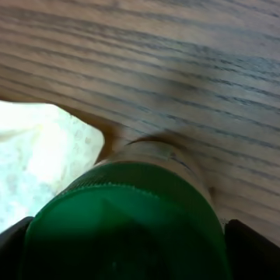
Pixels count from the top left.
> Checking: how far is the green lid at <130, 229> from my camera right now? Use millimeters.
68 mm
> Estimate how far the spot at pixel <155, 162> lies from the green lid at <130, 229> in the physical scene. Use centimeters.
3.4 cm
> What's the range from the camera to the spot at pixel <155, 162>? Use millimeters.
97 mm
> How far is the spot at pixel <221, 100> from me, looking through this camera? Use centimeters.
14.0 cm
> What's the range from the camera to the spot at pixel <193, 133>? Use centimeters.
14.5 cm
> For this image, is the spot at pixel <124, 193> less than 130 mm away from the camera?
yes
